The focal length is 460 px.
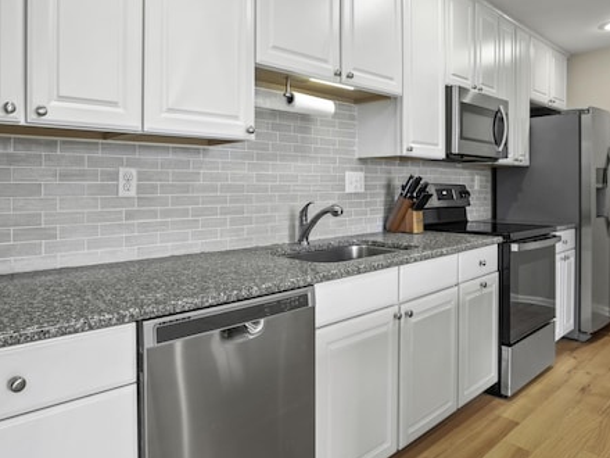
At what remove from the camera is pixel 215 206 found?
6.46 feet

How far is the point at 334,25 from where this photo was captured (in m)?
1.99

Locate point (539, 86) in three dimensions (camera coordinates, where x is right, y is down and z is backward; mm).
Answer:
(1906, -1170, -3857)

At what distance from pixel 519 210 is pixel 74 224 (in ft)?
11.2

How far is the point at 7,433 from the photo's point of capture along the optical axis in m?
0.90

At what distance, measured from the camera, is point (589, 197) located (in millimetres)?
3586

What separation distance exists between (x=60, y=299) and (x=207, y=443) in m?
0.54

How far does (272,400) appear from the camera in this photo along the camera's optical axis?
140cm

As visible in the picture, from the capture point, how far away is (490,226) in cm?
315

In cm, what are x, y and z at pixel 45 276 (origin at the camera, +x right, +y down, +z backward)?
(-82, 15, -137)

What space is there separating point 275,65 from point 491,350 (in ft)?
6.23

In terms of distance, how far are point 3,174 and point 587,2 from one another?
3580mm

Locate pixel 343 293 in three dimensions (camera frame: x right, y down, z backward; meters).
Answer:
(0.13, 0.22, -1.64)

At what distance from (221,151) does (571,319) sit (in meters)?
3.08

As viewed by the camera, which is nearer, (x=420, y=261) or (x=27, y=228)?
(x=27, y=228)

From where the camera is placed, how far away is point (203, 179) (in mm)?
1911

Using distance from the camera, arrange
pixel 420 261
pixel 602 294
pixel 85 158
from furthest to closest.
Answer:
1. pixel 602 294
2. pixel 420 261
3. pixel 85 158

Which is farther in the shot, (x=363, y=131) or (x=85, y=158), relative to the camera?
(x=363, y=131)

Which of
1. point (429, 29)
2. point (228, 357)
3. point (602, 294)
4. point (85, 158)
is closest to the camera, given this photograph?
point (228, 357)

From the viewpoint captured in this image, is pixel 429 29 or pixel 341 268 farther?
pixel 429 29

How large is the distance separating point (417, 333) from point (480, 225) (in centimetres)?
152

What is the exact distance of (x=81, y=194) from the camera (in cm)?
155

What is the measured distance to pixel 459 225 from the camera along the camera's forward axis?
3222 mm
